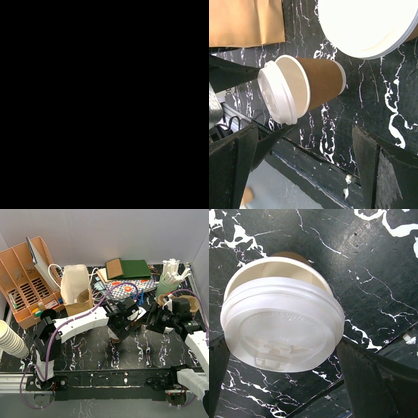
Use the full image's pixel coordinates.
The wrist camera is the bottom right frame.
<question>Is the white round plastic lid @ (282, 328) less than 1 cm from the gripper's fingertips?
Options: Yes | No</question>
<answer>No</answer>
